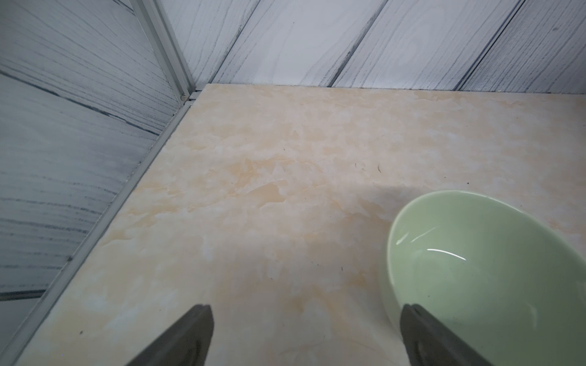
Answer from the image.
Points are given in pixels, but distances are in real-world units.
| point (x=497, y=12) → point (x=413, y=99) length | 131mm |
| camera-to-point (x=360, y=310) distance | 157mm |
| depth to point (x=497, y=12) | 274mm |
| point (x=441, y=253) distance from viewpoint | 173mm |
| point (x=413, y=99) farther than point (x=403, y=323) by | 245mm |
| point (x=355, y=109) range from camera | 317mm |
